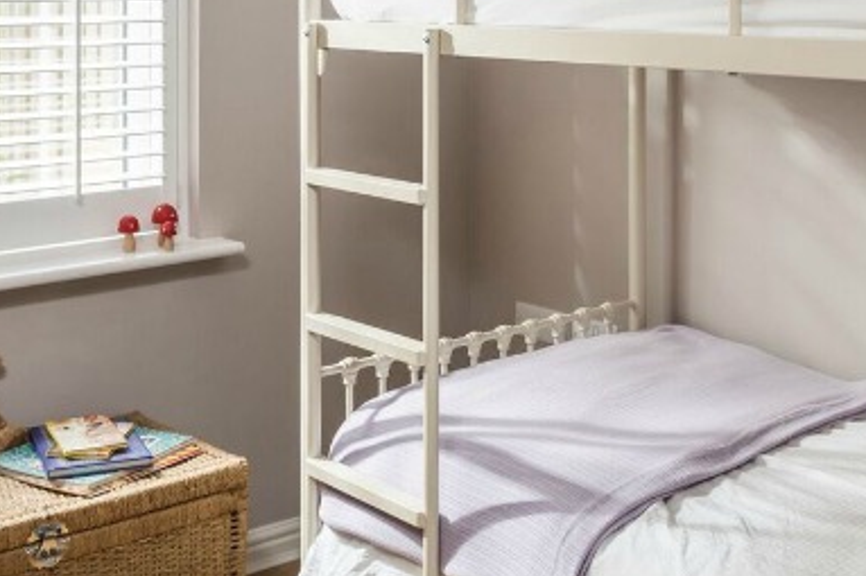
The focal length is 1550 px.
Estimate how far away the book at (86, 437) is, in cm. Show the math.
Edges: (46, 433), (129, 426)
True span ~ 16.8 cm
Apparent span = sqrt((129 - 46)**2 + (433 - 426)**2) = 83 px
Distance from the camera = focal length * true span / apparent span = 1550 * 16.8 / 83 = 313.7 cm
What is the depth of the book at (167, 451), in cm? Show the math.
Edges: (133, 437), (202, 451)
True span ~ 14.2 cm
Apparent span = sqrt((202 - 133)**2 + (451 - 437)**2) = 70 px
Distance from the camera = focal length * true span / apparent span = 1550 * 14.2 / 70 = 314.4 cm
